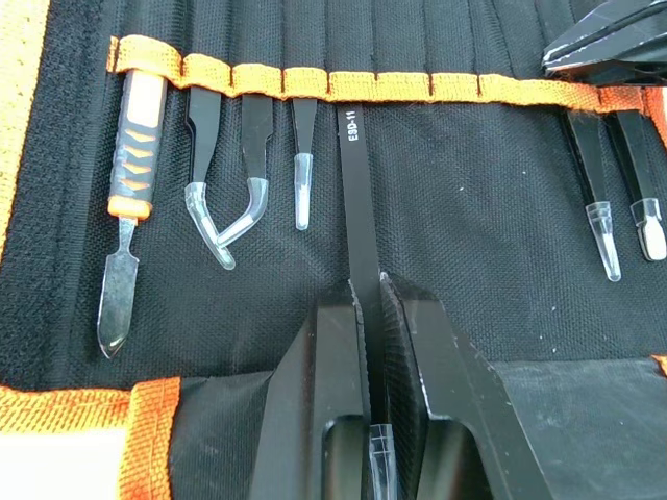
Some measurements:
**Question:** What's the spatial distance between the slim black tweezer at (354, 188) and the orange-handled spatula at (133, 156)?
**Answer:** Estimated: 0.058m.

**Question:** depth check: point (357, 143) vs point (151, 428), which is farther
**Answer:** That would be point (357, 143).

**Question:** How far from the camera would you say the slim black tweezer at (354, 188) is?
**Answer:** The camera is 0.115m from the slim black tweezer at (354, 188).

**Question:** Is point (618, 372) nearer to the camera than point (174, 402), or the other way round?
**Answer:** Closer: point (174, 402)

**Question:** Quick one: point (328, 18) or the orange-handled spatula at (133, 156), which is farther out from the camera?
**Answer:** Point (328, 18) is farther.

